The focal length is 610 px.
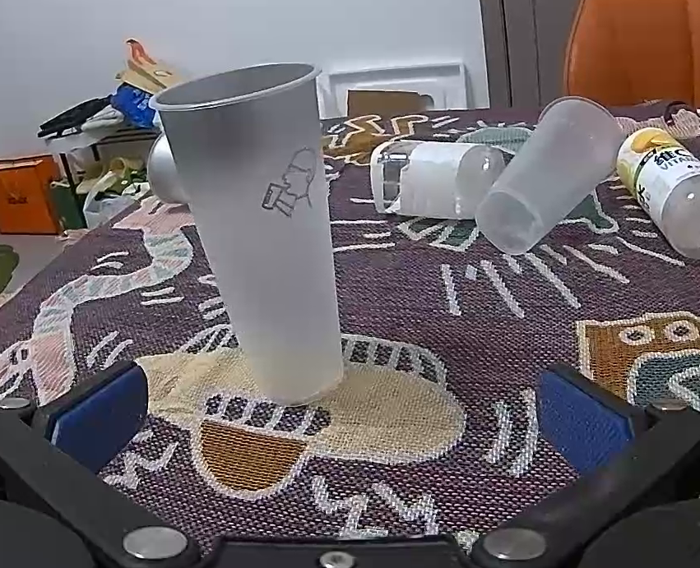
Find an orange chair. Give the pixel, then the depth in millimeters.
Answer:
(694,48), 828 millimeters

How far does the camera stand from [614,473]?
0.072m

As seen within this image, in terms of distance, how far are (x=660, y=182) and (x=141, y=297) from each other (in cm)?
39.8

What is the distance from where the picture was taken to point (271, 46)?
1925 millimetres

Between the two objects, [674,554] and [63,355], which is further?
[63,355]

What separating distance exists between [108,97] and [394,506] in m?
2.223

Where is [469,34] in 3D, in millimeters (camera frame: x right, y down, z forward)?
(372, -759, 1752)

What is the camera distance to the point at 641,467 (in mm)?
73

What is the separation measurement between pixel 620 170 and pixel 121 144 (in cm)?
201.3

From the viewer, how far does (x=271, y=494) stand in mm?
288

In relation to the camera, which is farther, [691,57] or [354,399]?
[691,57]

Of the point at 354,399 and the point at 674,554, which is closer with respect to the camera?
the point at 674,554

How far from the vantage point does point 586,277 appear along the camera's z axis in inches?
15.63

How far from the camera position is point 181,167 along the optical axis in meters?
0.272

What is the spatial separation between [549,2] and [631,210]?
1443 millimetres

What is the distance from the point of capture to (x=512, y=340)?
1.171 ft

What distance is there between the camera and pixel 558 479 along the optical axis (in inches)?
10.50

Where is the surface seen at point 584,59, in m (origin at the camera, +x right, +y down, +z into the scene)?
(0.355, -0.330, 0.830)
